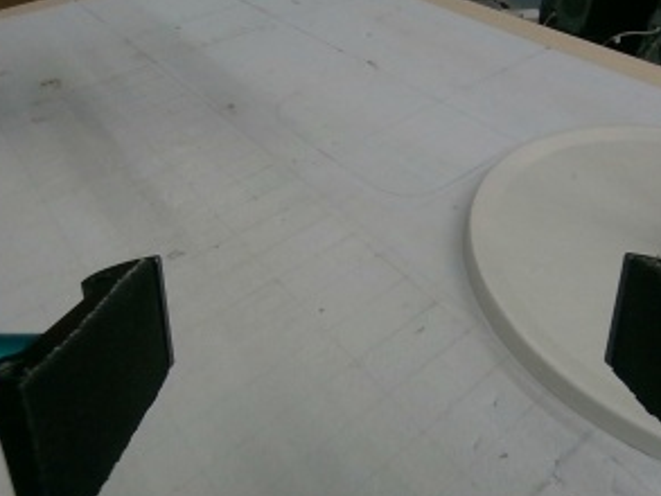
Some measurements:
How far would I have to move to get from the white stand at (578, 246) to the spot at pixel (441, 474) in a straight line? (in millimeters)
122mm
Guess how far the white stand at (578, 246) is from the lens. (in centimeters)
22.2cm
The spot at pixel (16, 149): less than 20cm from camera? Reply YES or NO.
NO
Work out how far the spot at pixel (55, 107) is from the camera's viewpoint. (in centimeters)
36.0cm
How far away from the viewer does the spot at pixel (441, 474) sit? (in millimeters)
167mm
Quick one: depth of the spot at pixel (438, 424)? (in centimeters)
17.9cm
